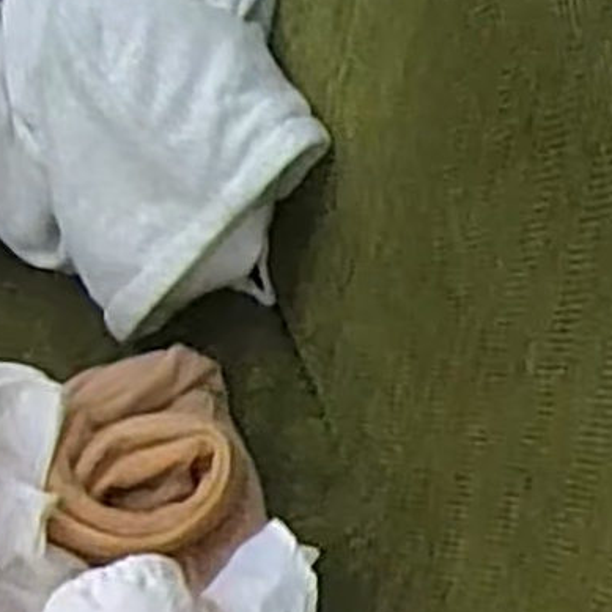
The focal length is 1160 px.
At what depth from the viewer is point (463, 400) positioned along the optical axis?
2.501 ft

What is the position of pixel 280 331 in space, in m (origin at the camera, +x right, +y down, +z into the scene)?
(-0.021, 0.022, 1.025)

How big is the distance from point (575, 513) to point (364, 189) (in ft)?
1.042

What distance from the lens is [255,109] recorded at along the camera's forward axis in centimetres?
86.3

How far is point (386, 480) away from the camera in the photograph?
33.36 inches

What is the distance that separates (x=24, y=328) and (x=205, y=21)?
35.7 centimetres

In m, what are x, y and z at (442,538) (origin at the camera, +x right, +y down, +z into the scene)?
(0.094, 0.160, 0.794)

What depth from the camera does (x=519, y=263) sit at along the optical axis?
668 millimetres

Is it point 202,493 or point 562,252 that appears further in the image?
point 202,493

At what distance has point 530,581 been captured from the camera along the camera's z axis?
69.8 centimetres

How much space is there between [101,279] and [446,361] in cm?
30.0

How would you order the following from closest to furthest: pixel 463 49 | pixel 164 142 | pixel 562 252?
pixel 562 252 < pixel 463 49 < pixel 164 142

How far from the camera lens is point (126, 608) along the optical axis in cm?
63.5

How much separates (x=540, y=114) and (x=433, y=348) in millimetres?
218

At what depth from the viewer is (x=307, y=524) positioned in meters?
0.869

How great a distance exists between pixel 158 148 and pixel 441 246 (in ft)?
0.764

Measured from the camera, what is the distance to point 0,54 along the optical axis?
951 mm

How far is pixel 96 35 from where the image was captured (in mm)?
876

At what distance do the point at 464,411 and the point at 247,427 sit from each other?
0.744ft

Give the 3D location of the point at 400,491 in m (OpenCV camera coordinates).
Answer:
(0.069, 0.134, 0.836)

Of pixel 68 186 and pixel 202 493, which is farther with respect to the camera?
pixel 68 186

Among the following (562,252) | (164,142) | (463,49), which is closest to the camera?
(562,252)

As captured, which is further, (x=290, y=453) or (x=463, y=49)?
(x=290, y=453)
